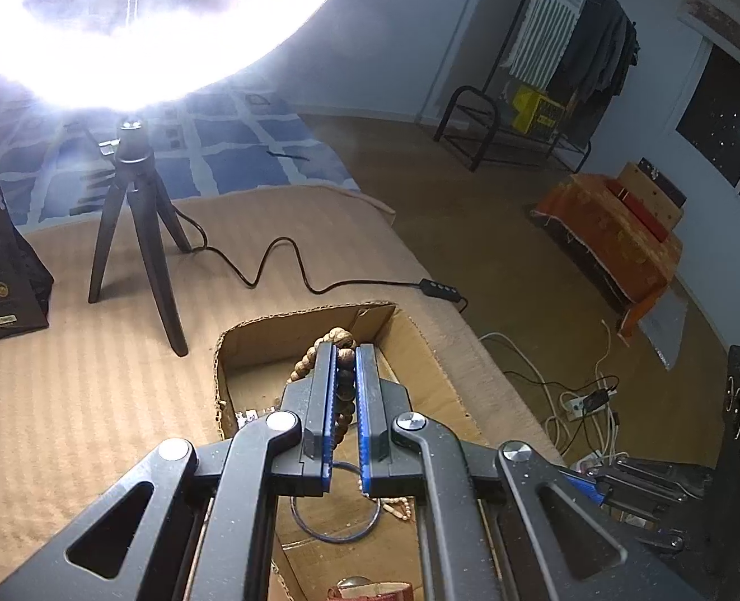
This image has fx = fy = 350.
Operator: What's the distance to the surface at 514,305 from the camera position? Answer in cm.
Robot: Approximately 104.4 centimeters.
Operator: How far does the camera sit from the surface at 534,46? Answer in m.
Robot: Somewhere near 1.272 meters.
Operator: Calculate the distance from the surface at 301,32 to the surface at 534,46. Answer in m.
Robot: approx 1.189 meters
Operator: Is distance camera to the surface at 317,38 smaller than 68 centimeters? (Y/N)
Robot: N
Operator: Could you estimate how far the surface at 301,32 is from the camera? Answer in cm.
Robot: 117.1 centimeters, roughly.
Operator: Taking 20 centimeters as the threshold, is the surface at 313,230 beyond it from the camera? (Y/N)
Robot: Y
